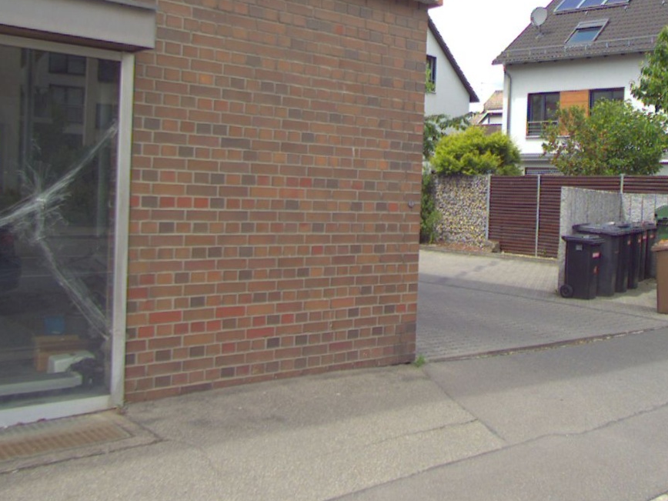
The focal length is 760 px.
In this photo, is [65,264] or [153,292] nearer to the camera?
[65,264]

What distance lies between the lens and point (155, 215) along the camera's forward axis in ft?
16.8

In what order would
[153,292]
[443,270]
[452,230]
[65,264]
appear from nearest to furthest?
[65,264] → [153,292] → [443,270] → [452,230]

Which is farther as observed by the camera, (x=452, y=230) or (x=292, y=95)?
(x=452, y=230)

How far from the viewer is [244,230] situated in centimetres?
552

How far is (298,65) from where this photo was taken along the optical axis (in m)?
5.66

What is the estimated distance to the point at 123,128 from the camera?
4932 mm

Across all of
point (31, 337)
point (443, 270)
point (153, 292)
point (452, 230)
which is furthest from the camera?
point (452, 230)

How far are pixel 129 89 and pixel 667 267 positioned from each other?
7.72 meters

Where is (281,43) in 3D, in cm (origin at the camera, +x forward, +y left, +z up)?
(557, 39, 147)

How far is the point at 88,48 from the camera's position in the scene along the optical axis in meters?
4.78

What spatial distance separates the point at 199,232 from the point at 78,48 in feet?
4.57

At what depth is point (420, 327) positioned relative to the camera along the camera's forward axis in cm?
819

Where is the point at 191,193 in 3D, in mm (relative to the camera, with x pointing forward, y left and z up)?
(5263, 973, 379)

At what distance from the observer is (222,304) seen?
215 inches

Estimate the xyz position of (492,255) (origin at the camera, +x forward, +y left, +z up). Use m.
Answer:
(17.62, -3.67, -0.10)

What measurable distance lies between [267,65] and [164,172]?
1.10m

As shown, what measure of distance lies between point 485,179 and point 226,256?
14.1 meters

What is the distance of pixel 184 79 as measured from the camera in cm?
516

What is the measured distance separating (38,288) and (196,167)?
19.0 ft

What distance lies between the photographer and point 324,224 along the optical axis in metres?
5.93

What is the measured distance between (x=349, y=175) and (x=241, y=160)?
977 millimetres
